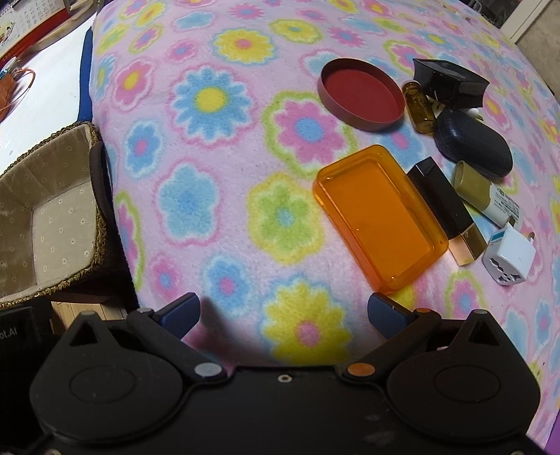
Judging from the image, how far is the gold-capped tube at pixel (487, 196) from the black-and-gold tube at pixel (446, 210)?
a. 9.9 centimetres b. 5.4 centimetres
b. 5.4 centimetres
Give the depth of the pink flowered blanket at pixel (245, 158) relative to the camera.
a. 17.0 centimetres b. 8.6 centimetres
a. 17.0 centimetres
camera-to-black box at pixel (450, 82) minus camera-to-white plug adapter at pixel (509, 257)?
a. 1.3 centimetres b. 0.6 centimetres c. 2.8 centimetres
c. 2.8 centimetres
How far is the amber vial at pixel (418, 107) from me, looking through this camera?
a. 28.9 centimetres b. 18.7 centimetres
b. 18.7 centimetres
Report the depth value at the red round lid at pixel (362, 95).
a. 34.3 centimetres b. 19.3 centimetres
b. 19.3 centimetres
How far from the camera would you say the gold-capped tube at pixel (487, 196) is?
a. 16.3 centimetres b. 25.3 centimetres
a. 16.3 centimetres
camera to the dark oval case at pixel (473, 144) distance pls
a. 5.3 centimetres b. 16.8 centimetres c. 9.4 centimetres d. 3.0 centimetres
b. 16.8 centimetres
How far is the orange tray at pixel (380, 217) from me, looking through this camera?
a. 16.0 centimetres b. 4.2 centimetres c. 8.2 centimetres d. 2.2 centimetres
a. 16.0 centimetres
